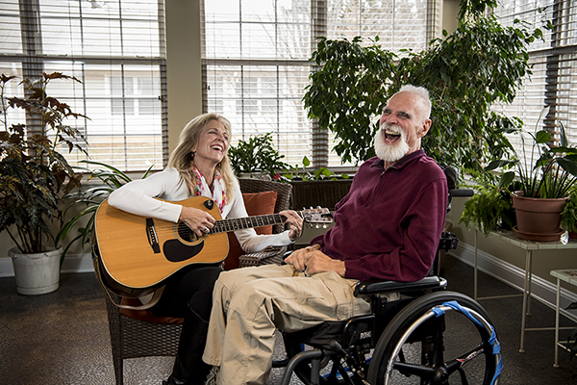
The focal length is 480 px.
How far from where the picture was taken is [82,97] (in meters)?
3.63

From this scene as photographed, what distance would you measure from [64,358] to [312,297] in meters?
1.46

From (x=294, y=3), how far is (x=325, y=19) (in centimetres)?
28

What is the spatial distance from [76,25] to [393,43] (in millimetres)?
2503

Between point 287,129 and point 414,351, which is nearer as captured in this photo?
point 414,351

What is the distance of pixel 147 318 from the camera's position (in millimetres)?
1789

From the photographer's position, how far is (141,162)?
3.79 meters

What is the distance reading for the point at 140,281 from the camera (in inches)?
67.6

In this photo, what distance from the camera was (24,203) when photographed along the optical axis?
2.94 meters

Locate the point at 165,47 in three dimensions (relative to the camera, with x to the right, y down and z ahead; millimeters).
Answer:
(-933, -1102, 3682)

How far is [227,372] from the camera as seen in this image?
142cm

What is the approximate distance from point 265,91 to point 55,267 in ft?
6.66

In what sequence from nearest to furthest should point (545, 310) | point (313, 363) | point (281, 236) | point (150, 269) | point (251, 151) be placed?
point (313, 363), point (150, 269), point (281, 236), point (545, 310), point (251, 151)

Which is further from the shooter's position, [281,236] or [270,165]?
[270,165]

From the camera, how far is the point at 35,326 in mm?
2654

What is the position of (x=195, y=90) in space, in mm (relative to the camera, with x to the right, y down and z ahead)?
(-714, -781, 3723)

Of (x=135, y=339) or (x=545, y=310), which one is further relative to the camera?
(x=545, y=310)

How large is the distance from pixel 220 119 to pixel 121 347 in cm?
101

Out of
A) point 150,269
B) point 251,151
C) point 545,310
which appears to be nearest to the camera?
point 150,269

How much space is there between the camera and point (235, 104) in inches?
154

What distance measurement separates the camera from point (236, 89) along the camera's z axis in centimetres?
389

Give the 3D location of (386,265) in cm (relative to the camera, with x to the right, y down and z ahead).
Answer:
(31, 23, 155)

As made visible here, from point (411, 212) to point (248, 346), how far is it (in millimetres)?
667
